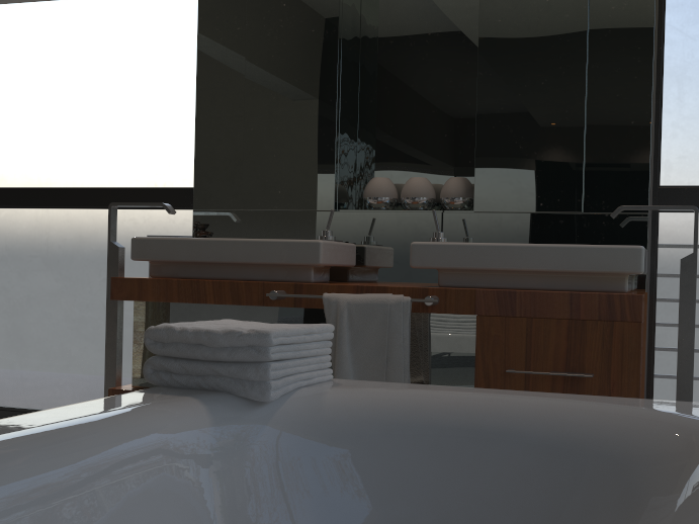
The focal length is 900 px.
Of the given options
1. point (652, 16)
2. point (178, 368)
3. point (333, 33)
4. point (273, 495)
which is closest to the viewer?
point (273, 495)

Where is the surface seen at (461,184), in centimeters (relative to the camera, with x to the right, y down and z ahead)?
(42, -29, 335)

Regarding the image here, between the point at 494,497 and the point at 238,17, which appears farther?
the point at 238,17

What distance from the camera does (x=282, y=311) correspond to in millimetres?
3096

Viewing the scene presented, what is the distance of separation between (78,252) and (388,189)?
11.9 ft

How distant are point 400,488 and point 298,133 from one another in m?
2.00

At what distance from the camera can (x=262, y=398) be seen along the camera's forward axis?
5.83ft

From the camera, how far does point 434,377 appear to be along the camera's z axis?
2.91m

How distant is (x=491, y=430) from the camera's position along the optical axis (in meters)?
1.77

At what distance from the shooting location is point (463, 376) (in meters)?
2.87

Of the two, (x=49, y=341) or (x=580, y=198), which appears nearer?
(x=580, y=198)

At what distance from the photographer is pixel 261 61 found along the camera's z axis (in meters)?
3.58

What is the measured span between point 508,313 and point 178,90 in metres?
4.16

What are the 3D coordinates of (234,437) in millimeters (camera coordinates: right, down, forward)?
(-218, 334, 1716)

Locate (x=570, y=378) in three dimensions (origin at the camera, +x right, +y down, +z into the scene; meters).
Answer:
(0.68, 0.36, 2.71)

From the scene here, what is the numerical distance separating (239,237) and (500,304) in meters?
1.26

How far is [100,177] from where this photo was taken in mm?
6513

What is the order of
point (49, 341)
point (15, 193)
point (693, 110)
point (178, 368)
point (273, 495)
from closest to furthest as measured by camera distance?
point (273, 495), point (178, 368), point (15, 193), point (693, 110), point (49, 341)

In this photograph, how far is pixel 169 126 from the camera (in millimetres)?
6347

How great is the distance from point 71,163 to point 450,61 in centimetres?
392

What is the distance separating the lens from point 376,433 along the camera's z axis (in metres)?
1.82

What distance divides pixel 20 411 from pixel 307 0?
2.19 metres

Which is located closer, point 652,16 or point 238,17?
point 652,16
